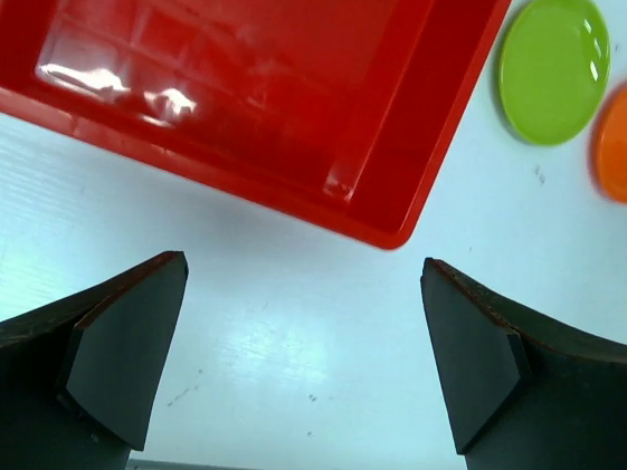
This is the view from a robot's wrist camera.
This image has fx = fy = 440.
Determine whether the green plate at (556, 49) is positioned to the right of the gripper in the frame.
Yes
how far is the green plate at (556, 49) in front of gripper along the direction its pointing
Approx. 32.9 cm.
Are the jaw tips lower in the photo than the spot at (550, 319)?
No.
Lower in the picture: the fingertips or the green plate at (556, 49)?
The fingertips.
